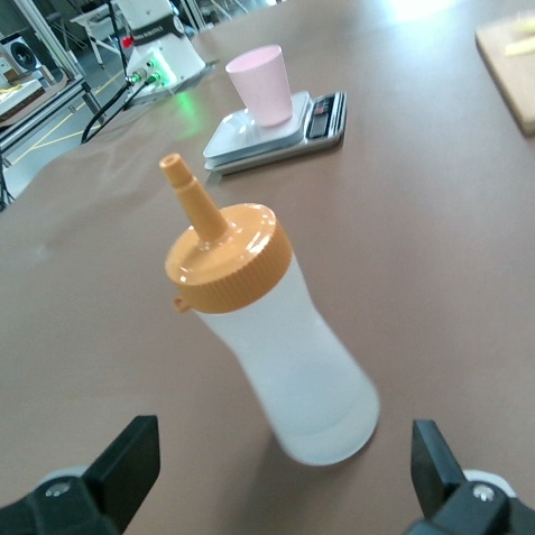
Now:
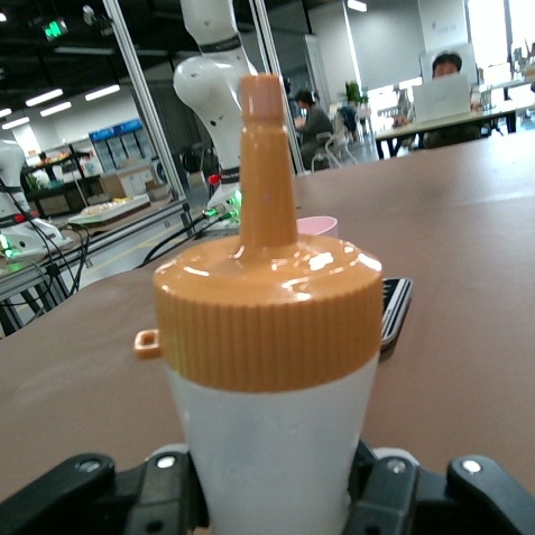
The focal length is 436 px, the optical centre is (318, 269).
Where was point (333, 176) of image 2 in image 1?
[239, 26]
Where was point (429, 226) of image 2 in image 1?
[346, 52]
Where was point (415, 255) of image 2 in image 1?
[341, 77]
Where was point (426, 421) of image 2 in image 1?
[377, 172]
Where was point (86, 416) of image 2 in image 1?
[122, 242]
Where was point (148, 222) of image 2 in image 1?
[52, 109]
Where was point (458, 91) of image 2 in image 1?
out of view
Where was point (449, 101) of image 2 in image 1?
out of view
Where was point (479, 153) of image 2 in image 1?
out of view
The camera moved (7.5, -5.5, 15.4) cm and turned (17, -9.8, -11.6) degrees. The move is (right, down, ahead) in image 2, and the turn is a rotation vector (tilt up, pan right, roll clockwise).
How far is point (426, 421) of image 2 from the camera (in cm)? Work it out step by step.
Same point in image 1: (377, 172)
Lens distortion: small
Without the rotation = (377, 172) rotated by (-17, 9.8, 11.6) degrees = (460, 323)
Disparity in y = 323 − 421 = -98 px
Pixels from centre = 323 − 269 = 54 px
Depth = (focal length × move down − pixels from centre × move ahead) / disparity = (436 × (-5.5) − 54 × 15.4) / (-98) = (-2398 − 831.6) / (-98) = -3229.6 / (-98) = 33.0 cm
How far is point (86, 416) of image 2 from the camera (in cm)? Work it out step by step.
Same point in image 1: (122, 242)
Lens distortion: small
Without the rotation = (122, 242) rotated by (-17, 9.8, 11.6) degrees = (200, 340)
Disparity in x = 200 − 86 = 114 px
Pixels from centre = 200 − 318 = -118 px
Depth = (focal length × move right − pixels from centre × move ahead) / disparity = (436 × 7.5 − (-118) × 15.4) / 114 = (3270 − (-1817.2)) / 114 = 5087.2 / 114 = 44.6 cm
